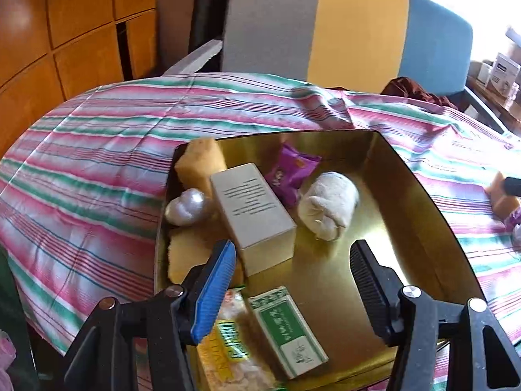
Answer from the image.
Operator: Which one is closer to the lens, the rolled white towel or the green box at pixel (288, 331), in this image?
Robot: green box
Operator: I'm trying to tell which is farther from the camera, the gold tray or the silvery ball.
Robot: gold tray
Operator: I need the length of the white box at pixel (254, 215). (Unit: inches)
Robot: 4.2
Operator: Teleop here, how wide is the rolled white towel so I can set the jaws (inches)?
Robot: 2.3
Operator: Test: the white box at pixel (254, 215) width greater than 1.3 inches?
Robot: Yes
Operator: Looking at this photo, what's the depth of the white box at pixel (254, 215) (inches)?
Robot: 8.0
Operator: Quick one: depth of the snack bag (inches)?
Robot: 5.6
